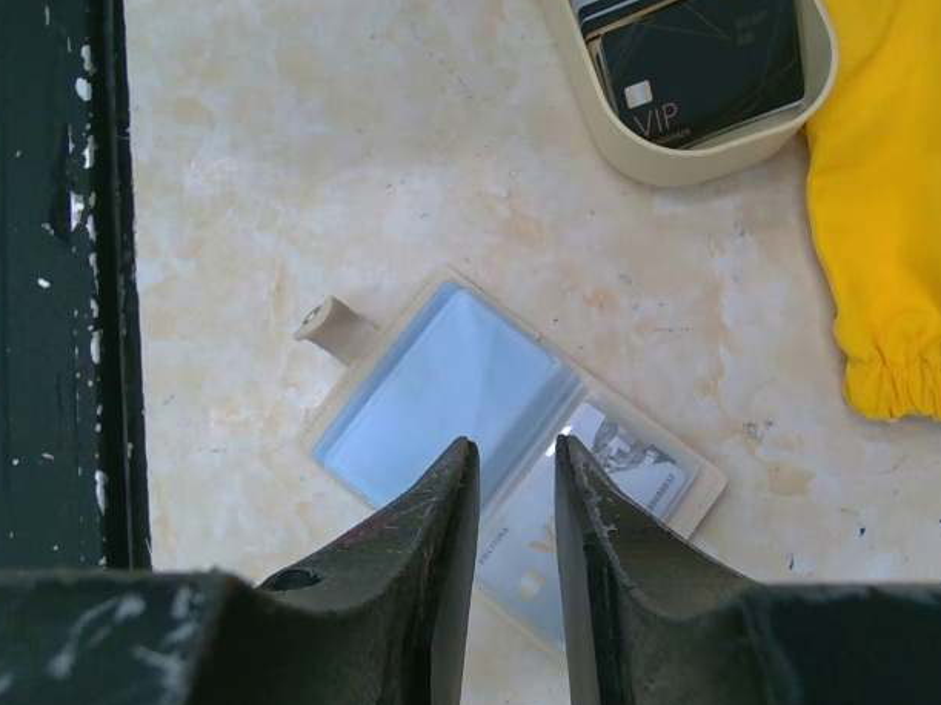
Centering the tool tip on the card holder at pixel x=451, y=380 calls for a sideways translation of 3 centimetres left.
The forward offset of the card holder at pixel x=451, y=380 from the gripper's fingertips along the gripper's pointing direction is 10 centimetres.
